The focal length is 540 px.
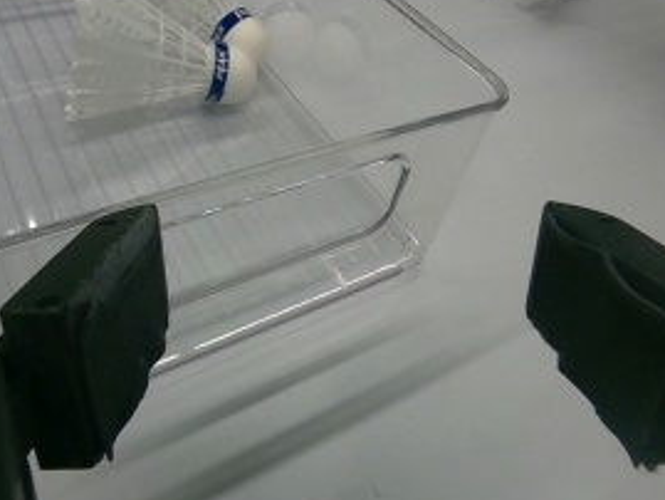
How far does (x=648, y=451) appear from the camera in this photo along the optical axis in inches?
3.13

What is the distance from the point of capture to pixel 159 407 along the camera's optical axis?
16.0 cm

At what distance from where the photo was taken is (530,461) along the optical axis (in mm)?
169

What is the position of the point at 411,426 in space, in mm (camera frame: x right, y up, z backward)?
(25, -56, -170)

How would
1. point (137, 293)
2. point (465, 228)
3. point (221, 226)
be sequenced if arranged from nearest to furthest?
point (137, 293) → point (221, 226) → point (465, 228)

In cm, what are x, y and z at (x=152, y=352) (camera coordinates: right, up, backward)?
(-3.1, -1.8, -9.1)

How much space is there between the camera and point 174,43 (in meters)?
0.219

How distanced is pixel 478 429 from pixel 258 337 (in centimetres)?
7.7

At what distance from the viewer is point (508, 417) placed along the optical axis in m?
0.178

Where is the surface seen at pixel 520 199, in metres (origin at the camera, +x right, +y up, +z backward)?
(0.086, 0.023, -0.249)

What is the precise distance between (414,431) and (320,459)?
0.031 metres

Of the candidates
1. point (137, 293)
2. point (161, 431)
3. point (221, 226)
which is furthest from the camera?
point (221, 226)

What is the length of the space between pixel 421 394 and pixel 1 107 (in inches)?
8.45

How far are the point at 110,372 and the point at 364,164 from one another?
0.280ft

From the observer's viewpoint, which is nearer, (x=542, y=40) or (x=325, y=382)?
(x=325, y=382)

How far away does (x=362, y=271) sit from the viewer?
205 mm

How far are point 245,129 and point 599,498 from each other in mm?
197

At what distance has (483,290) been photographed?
210mm

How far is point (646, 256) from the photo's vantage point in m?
0.084

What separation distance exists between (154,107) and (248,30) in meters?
0.060

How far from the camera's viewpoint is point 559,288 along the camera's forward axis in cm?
9.4

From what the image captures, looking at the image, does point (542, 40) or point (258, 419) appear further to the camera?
point (542, 40)

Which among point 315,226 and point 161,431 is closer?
point 161,431
